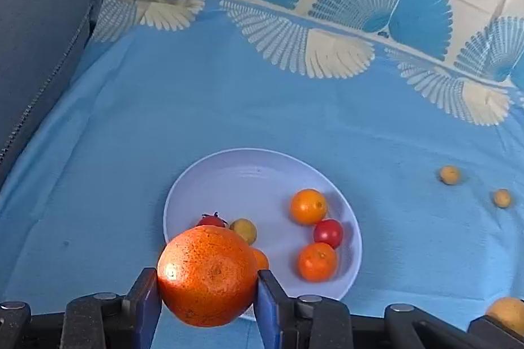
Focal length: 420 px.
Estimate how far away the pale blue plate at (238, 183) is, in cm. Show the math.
Physical size ≈ 19.7 cm
Edge pixels: (179, 177), (361, 257)
Size in pixels = √((361 - 179)² + (257 - 177)²) = 199 px
Distance = focal length · physical size / size in pixels = 420 · 19.7 / 199 = 41.6 cm
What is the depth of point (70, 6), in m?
0.493
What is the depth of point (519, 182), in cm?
52.2
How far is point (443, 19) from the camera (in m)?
0.630
